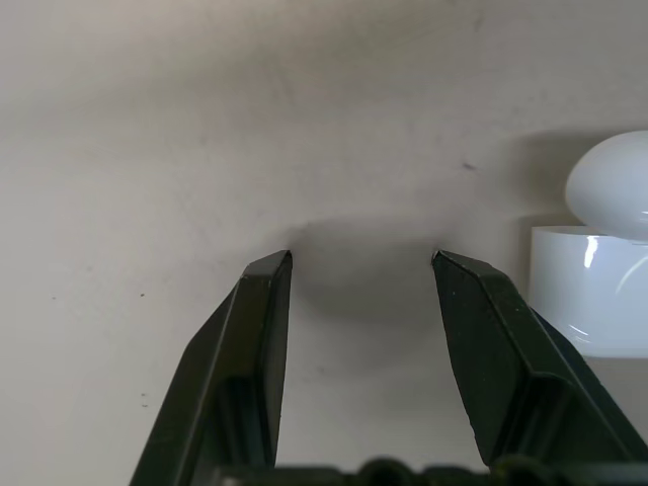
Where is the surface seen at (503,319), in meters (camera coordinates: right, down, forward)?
(0.031, 0.013, 0.068)

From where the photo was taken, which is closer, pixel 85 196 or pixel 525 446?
pixel 525 446

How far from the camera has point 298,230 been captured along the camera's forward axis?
103 mm

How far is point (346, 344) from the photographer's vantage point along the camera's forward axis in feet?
0.338

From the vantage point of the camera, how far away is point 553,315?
0.090 metres

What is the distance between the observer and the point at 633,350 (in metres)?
0.087

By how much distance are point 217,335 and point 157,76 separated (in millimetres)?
68

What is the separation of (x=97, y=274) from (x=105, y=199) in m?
0.021

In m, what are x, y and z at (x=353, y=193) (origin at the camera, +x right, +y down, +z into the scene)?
(0.007, -0.013, 0.100)

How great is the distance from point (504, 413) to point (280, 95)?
8.2cm

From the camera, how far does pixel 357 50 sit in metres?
0.094

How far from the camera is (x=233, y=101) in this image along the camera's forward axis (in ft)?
0.322

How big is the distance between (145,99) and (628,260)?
11.7 centimetres

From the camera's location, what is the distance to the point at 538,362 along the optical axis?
0.202 feet

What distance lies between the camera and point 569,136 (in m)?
0.092

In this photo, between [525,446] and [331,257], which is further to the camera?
[331,257]

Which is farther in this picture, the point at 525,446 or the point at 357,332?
the point at 357,332
